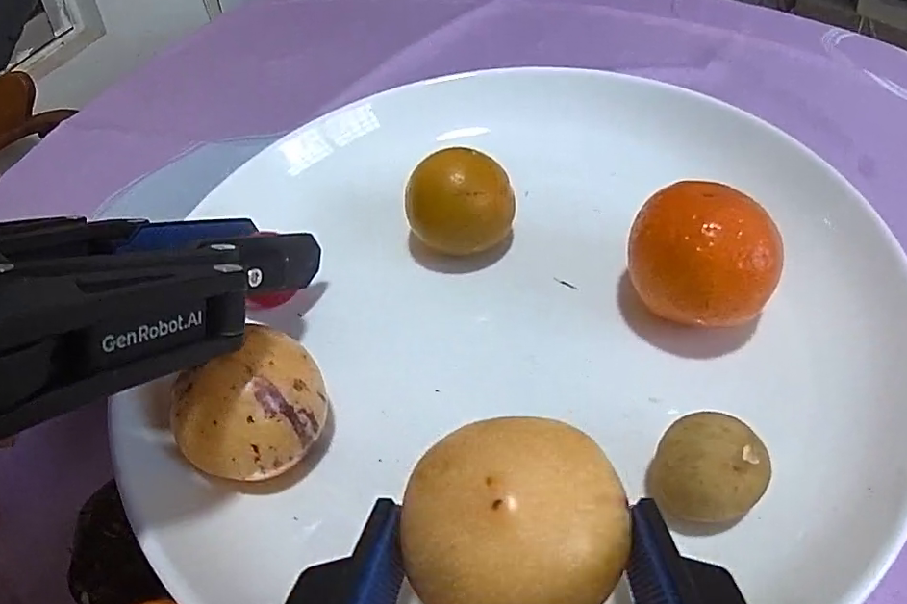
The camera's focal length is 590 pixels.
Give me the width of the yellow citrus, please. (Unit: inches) 1.5 in
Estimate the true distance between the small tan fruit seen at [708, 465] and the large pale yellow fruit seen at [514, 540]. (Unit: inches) 2.1 in
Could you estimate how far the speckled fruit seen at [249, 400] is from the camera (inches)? 5.4 in
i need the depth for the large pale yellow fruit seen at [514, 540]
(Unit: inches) 4.1 in
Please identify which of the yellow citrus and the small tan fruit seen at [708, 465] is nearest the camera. The small tan fruit
